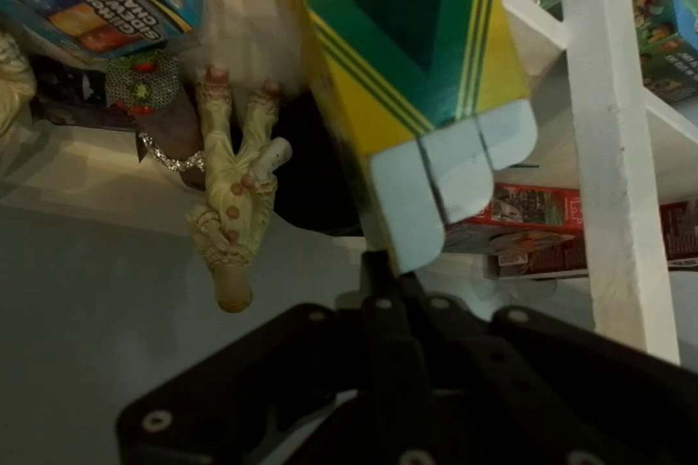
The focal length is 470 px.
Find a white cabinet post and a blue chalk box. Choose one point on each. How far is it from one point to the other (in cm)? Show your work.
White cabinet post: at (616, 161), depth ≈ 28.9 cm
Blue chalk box: at (105, 26), depth ≈ 27.4 cm
Offset across the image ≈ 31.4 cm
Depth offset = 28.9 − 27.4 = 1.5 cm
Distance = √(offset across the image² + depth offset²) = √(31.4² + 1.5²) = 31.4 cm
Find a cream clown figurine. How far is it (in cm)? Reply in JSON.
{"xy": [237, 186], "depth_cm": 37.0}
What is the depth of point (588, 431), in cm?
7.6
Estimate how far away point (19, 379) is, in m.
0.452
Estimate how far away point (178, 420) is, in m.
0.085
